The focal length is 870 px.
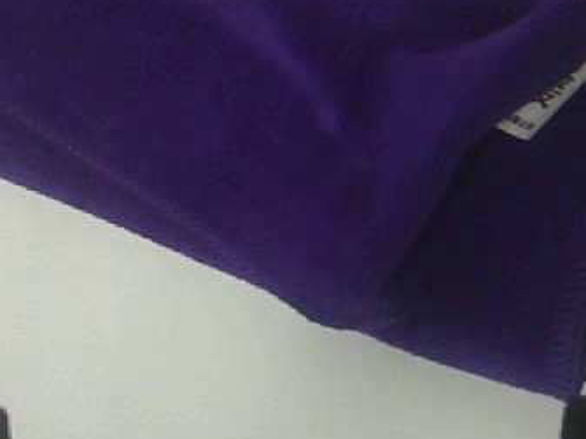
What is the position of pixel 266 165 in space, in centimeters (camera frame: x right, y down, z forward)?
(-0.7, -1.5, 23.7)

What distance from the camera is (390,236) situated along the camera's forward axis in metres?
0.229

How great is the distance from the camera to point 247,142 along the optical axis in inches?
9.33

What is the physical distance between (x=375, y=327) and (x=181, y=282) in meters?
0.058

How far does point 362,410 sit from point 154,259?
2.91 inches

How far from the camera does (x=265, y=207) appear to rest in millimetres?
238

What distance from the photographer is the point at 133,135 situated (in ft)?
0.790

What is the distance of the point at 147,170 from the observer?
241 mm

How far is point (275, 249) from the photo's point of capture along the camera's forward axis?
0.238 metres

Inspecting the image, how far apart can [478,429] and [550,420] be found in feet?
0.064

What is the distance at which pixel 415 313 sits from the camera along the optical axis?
0.773 feet

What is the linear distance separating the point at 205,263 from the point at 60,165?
0.050m

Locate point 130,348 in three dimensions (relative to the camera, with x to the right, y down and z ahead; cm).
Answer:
(-4.8, 3.8, 25.7)

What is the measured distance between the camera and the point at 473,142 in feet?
0.737

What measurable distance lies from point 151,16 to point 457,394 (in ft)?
0.439

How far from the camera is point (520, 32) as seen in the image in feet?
0.714

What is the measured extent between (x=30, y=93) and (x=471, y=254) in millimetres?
128

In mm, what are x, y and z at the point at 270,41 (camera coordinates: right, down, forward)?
(-6, -47, 231)
